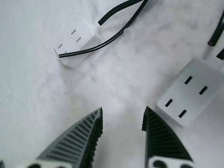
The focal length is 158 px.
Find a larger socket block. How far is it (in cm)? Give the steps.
Position in the image: (189, 92)
Edges: (171, 118), (210, 66)
Size in pixels = √((210 - 171)² + (118 - 66)²) = 65 px
Actual size ≈ 5.1 cm
Depth = focal length · actual size / size in pixels = 158 · 5.1 / 65 = 12.4 cm
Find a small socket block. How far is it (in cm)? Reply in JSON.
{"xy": [75, 42], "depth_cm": 16.1}
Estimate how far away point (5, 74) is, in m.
0.23
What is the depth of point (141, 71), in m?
0.15
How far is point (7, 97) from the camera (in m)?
0.22
